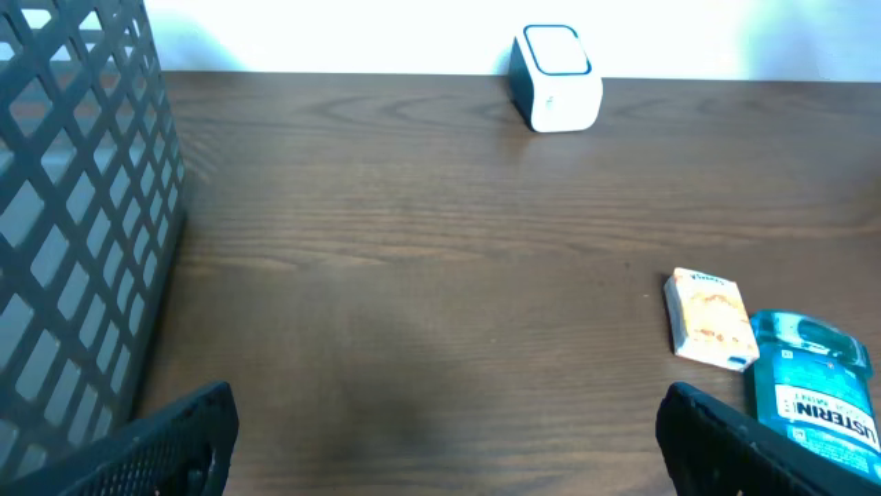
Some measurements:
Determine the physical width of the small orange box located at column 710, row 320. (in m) I'd put it at 0.058 m.
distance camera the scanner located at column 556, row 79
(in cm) Its depth is about 49.4 cm.
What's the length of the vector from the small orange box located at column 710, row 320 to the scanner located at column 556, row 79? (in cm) Estimated: 30.0 cm.
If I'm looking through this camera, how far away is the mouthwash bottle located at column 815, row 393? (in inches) Roughly 11.3 in from the viewpoint.
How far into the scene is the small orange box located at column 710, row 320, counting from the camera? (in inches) 13.2 in or so.
